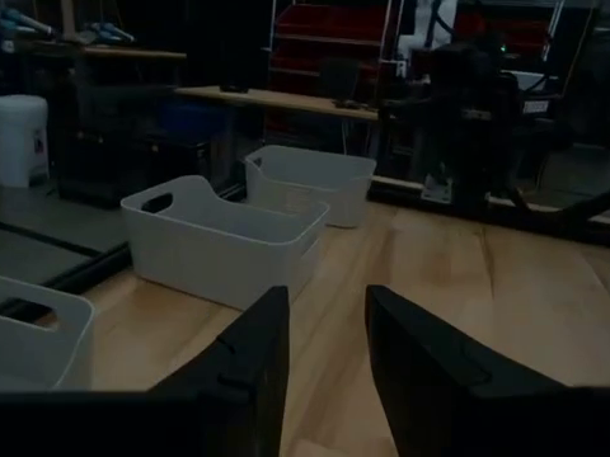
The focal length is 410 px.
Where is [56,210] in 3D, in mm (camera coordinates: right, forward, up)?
(-1624, 2618, 120)

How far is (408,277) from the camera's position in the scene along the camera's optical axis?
0.50m

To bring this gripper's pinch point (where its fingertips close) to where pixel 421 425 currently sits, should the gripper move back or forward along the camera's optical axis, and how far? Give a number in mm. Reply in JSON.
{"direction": "back", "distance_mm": 37}

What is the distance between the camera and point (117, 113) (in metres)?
3.31

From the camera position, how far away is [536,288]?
0.50 metres

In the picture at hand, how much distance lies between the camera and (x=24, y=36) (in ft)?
10.73

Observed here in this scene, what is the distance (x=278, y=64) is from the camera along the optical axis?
3.79m

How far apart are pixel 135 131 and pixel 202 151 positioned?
544 mm

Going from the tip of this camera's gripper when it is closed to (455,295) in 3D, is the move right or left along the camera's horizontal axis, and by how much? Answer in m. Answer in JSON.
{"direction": "right", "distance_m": 0.163}

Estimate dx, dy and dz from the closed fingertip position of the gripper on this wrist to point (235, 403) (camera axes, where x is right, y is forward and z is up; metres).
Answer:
(-0.015, -0.061, -0.001)

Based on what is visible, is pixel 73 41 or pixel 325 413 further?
pixel 73 41

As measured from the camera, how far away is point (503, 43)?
0.58m

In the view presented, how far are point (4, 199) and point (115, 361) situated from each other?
3037 mm

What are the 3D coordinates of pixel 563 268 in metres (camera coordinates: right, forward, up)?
(0.350, 0.566, -0.054)

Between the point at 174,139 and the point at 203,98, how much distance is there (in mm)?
700

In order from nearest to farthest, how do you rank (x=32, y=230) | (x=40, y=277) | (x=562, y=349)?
1. (x=562, y=349)
2. (x=40, y=277)
3. (x=32, y=230)

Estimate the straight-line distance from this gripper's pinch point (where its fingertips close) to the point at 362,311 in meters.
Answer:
0.32

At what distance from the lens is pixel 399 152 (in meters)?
3.34

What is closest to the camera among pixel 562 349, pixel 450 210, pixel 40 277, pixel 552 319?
pixel 562 349

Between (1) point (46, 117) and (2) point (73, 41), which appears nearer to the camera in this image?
(1) point (46, 117)

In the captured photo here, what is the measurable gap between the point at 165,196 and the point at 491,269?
423 millimetres

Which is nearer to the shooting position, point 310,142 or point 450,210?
point 450,210

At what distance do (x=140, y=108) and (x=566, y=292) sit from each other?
138.20 inches

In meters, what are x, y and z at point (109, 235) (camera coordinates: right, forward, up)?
(-1.135, 2.346, -0.041)

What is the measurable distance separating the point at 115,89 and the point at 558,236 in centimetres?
337.6

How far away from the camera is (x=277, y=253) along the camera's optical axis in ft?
1.16

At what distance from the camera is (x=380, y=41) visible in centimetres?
346.1
